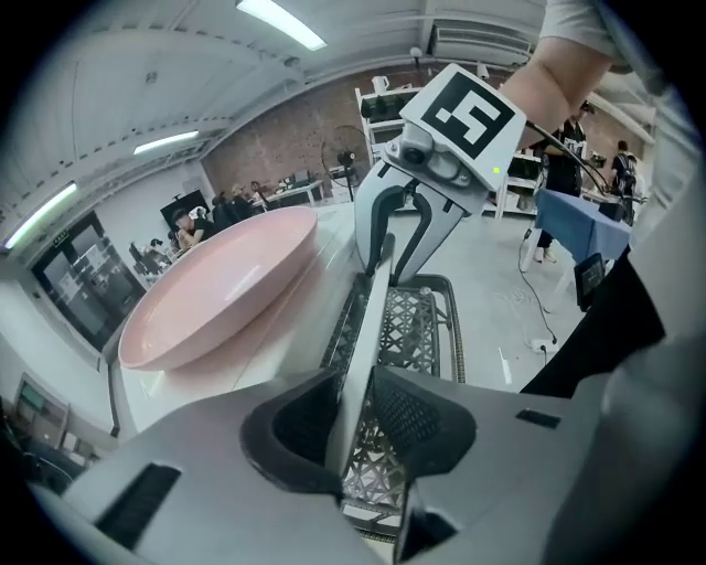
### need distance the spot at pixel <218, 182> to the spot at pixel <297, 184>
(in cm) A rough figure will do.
326 centimeters

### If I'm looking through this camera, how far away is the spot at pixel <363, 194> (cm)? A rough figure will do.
14 centimeters

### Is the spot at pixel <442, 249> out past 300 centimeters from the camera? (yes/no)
no

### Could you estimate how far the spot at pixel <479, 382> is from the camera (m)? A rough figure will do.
0.71 meters

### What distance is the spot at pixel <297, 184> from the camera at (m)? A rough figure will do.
3.13 meters

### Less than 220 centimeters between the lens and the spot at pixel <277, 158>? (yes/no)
no

